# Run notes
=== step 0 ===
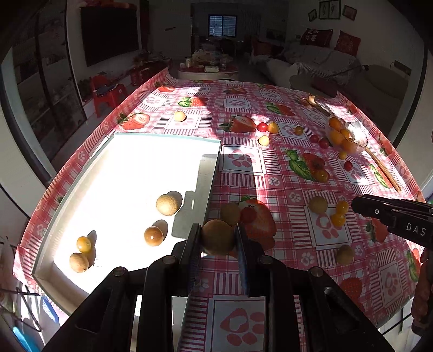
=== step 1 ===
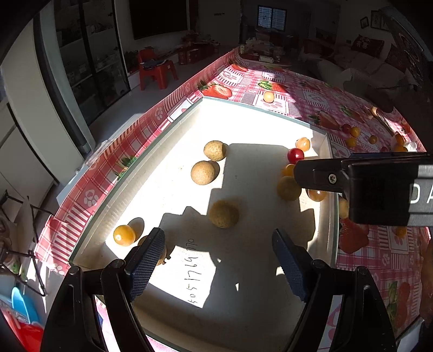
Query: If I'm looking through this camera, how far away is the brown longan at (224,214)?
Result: Roughly 0.138m
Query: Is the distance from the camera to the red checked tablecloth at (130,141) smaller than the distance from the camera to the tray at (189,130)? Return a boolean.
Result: True
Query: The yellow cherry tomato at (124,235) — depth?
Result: Roughly 0.122m
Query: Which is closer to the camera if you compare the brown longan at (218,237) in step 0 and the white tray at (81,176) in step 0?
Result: The brown longan
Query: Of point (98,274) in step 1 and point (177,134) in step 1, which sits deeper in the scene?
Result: Point (177,134) in step 1
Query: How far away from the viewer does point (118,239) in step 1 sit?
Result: Roughly 0.119m
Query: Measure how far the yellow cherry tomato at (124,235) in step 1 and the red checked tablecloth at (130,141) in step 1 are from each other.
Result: Roughly 0.116m
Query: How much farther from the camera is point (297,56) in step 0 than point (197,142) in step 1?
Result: 1.797m
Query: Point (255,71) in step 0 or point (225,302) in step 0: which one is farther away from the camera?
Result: Point (255,71) in step 0
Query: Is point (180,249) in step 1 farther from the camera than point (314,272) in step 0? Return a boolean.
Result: True
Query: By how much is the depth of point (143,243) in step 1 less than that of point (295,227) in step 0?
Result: 0.105m
